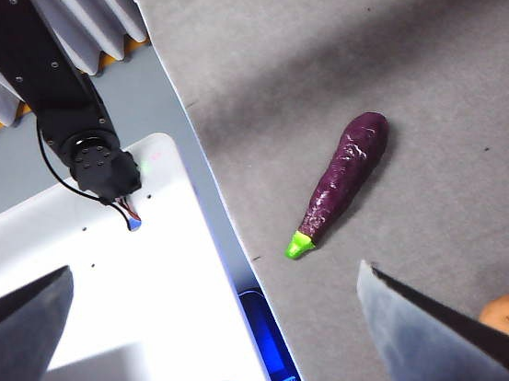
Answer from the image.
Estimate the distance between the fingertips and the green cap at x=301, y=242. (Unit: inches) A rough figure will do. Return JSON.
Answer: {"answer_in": 11}
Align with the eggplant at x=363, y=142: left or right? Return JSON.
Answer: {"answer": "right"}
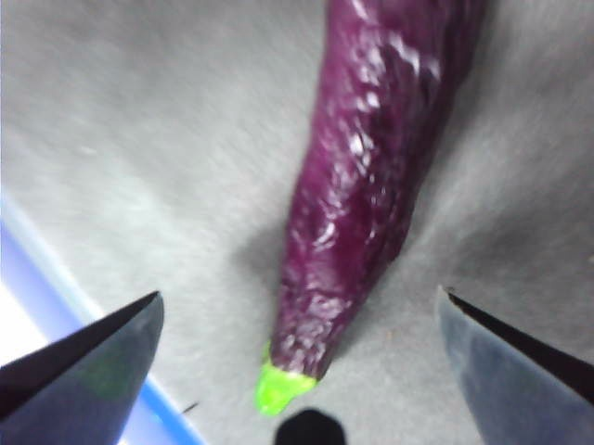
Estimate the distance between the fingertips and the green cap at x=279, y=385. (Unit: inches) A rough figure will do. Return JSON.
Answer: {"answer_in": 1}
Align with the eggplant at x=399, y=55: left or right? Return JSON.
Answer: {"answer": "right"}
